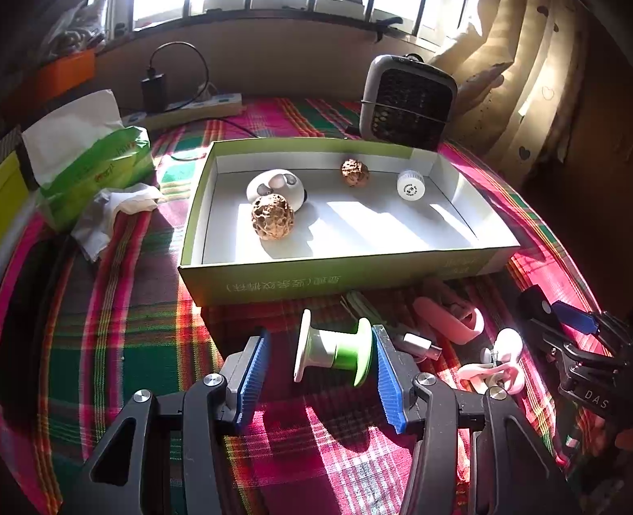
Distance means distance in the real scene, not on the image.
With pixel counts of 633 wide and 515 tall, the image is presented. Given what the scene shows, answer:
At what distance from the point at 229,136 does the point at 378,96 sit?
19.1 centimetres

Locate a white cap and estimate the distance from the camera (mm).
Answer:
(410, 185), 211 mm

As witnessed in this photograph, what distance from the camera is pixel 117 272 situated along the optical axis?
5.29 inches

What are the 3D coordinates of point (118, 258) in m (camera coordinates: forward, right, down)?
(0.142, -0.146, -0.001)

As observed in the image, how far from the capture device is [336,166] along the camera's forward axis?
235 millimetres

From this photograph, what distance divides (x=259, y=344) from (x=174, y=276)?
8.2 centimetres

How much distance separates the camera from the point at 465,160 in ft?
1.164

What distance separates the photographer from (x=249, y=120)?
1.087 feet

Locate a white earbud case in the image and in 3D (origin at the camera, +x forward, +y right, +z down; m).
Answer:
(274, 186), at (0.177, -0.031, -0.052)

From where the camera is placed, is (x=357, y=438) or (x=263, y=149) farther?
(x=263, y=149)

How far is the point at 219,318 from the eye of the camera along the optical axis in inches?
4.97

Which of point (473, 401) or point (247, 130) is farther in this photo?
point (247, 130)

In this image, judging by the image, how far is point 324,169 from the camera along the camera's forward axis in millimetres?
236

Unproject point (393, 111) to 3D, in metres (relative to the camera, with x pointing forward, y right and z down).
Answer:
(0.254, 0.093, -0.178)

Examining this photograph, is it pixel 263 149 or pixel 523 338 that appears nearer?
pixel 523 338

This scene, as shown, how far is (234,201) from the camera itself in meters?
0.190

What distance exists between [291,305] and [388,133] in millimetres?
252

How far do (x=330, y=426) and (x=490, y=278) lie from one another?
0.173 metres

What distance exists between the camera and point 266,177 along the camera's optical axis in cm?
18.0

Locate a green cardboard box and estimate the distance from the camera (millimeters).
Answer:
[318, 275], 123 millimeters

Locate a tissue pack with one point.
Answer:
[96, 166]
